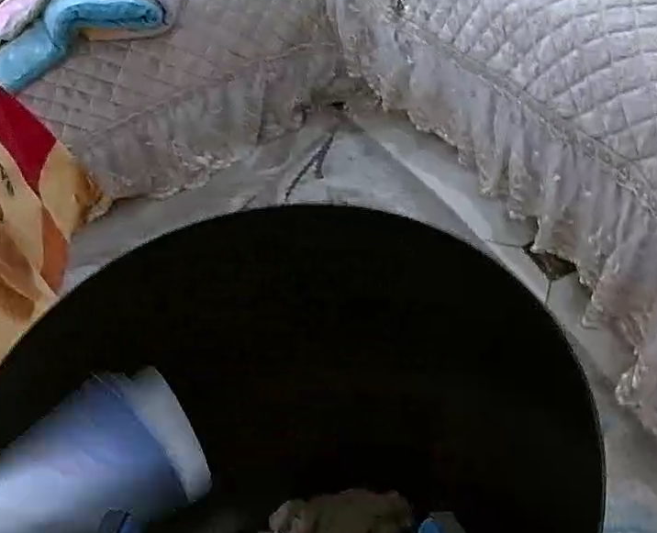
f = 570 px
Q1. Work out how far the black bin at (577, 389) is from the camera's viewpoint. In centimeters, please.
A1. Roughly 13.7 cm from the viewpoint.

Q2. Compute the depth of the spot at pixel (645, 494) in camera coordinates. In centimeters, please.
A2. About 52.7 cm from the camera.

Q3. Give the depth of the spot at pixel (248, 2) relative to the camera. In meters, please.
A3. About 0.966 m from the camera.

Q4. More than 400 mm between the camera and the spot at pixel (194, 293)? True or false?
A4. False.

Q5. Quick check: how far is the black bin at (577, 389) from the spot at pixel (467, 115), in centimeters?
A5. I get 73.8 cm.

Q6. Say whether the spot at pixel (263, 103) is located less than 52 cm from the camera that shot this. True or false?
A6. False.

